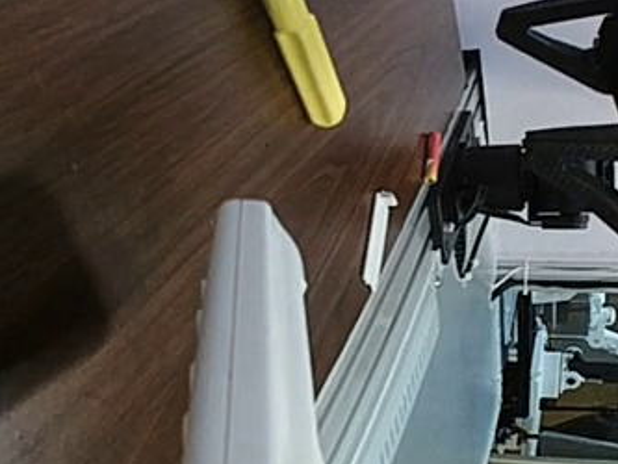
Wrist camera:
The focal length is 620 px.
From the surface at <592, 360> to the surface at <255, 99> it is 1.324 m.
The camera is separated from the surface at <225, 457> by 0.081 m.
Along the camera's viewing axis, the surface at <255, 99> is 0.243 m out.
Going straight from the surface at <568, 64> to the surface at <30, 244> covers 0.249 m.
Comparing the surface at <143, 77> with the surface at <592, 360>, the nearer to the camera is the surface at <143, 77>.
The range from the camera to the surface at <30, 244> is 0.143 m.
The distance from the camera to the surface at <568, 64> comes out to 0.276 m.
The vector from the surface at <147, 88> to the surface at <143, 77> has a length of 0.004 m.
